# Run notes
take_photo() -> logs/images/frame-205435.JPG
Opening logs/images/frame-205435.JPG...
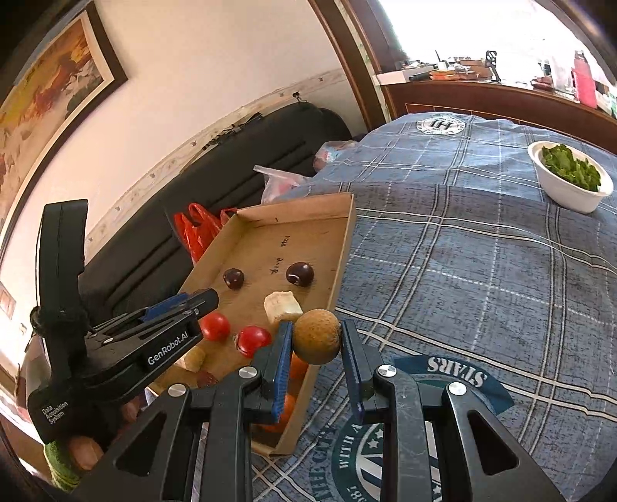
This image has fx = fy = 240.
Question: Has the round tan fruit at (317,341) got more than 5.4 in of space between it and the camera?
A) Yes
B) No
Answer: B

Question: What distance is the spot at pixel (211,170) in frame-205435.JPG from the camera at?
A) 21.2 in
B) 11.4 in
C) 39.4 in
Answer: C

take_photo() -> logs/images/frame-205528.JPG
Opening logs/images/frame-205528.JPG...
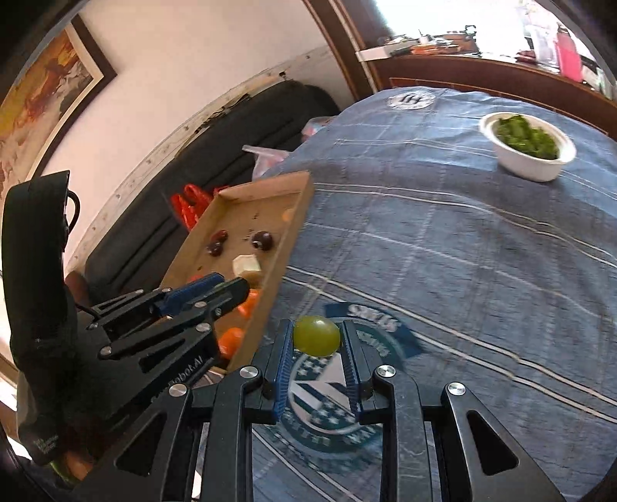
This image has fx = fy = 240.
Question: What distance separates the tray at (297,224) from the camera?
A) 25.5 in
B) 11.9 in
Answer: B

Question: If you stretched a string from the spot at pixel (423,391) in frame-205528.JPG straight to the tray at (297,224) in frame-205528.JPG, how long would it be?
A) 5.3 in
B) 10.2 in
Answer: B

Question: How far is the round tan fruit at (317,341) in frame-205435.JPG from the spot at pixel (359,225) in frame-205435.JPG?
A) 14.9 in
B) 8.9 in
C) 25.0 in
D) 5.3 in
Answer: B

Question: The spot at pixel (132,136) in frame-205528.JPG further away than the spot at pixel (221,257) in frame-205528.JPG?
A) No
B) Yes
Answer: B

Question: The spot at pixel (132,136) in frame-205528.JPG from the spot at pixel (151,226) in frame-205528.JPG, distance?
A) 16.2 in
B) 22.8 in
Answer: B

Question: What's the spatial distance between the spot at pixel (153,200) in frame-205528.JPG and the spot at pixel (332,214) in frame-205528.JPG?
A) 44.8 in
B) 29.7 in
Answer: A

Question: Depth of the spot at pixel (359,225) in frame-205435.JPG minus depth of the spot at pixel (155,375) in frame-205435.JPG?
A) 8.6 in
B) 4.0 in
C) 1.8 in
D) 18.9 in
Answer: A

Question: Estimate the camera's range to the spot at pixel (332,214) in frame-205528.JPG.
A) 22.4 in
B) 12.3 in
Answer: B

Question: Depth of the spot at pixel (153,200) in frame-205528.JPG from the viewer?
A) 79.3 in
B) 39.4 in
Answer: B

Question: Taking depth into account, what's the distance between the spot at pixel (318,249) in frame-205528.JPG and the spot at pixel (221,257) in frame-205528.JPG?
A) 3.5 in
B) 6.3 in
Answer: B

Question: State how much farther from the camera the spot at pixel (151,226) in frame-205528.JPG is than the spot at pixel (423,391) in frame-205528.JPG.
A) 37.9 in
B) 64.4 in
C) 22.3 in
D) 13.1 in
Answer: A

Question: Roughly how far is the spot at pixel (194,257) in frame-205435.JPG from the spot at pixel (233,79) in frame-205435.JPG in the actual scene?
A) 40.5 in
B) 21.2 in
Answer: A

